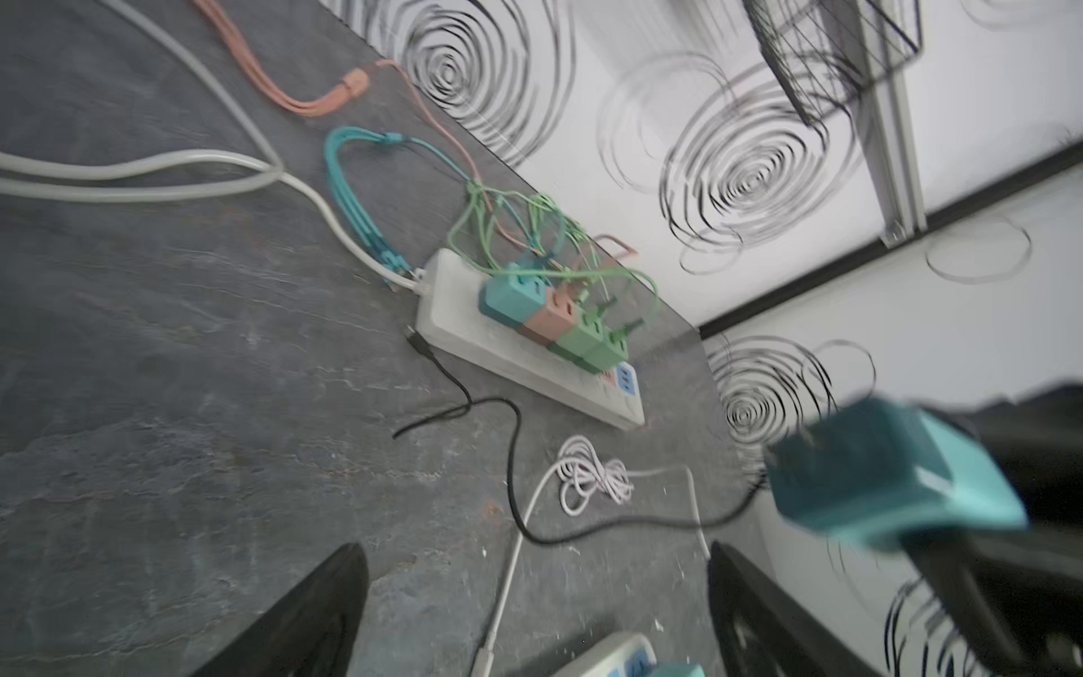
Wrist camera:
(1) I'd like to know the width of the teal plug seen at column 513, row 294. [metres] Just the number.
Solution: 0.052
(2) How much distance separates the camera from the teal plug seen at column 513, row 294 (metres)? Just the number.
Solution: 0.310
(3) Guess how far the long power strip seen at column 453, row 325 is from the lens. [metres] Just the number.
Solution: 0.300
